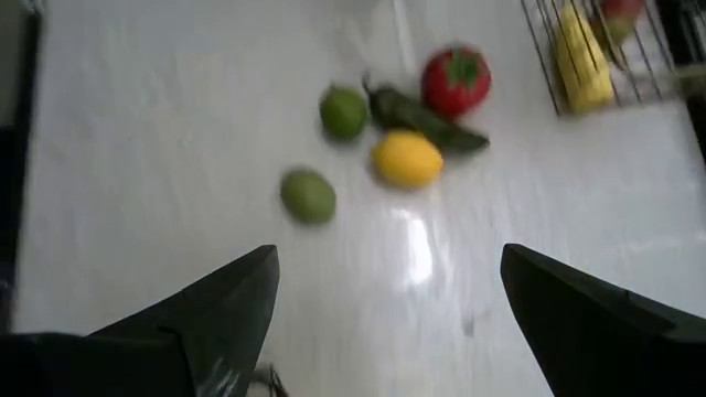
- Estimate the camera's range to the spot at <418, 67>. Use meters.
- 0.406 meters
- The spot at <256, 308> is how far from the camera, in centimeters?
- 8.9 centimeters
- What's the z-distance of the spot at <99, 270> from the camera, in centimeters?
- 34.7 centimeters
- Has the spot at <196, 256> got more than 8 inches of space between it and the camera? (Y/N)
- Y
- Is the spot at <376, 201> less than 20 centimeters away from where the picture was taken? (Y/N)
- N
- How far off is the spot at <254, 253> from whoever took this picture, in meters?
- 0.099 meters
